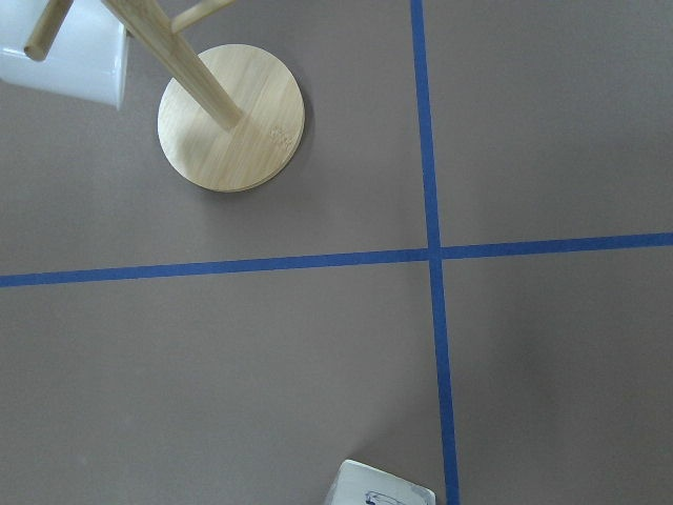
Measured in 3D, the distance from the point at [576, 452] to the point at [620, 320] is 10.5 centimeters.
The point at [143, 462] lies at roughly 39.9 centimeters from the camera.
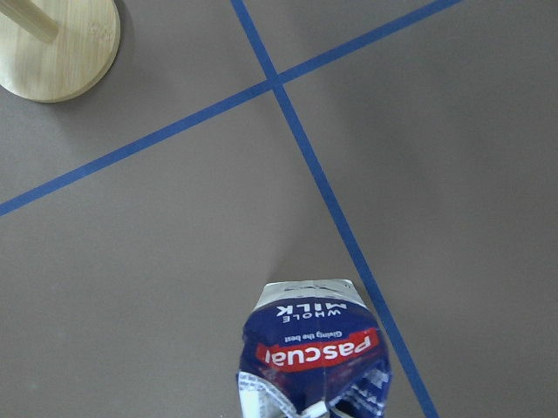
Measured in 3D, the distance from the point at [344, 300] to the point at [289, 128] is 17.6 centimeters.
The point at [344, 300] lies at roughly 22.5 centimeters from the camera.
